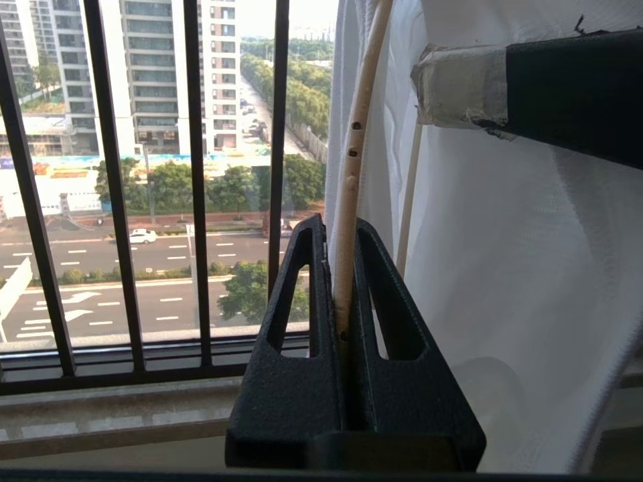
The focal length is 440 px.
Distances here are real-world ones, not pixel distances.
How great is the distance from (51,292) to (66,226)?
0.164 m

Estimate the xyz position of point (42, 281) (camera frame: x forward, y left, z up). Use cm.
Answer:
(87.8, 59.1, -8.6)

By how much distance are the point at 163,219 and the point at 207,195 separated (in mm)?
105

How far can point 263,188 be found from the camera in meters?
0.898

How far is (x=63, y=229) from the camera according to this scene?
839 millimetres

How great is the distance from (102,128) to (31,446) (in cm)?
64.2

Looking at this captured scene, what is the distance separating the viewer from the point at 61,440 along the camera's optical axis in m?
0.821

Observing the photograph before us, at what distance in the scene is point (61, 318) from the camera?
2.985ft

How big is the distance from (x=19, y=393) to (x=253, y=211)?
2.187 ft

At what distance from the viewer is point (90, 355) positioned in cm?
95.0

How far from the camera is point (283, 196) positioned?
912mm

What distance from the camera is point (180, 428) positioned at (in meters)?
0.859

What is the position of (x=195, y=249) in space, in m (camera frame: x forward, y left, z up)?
(0.925, 0.273, -0.018)

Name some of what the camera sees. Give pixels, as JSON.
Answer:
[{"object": "thin beige wire hanger", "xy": [353, 161]}]

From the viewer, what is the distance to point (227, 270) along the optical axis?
93.9 cm
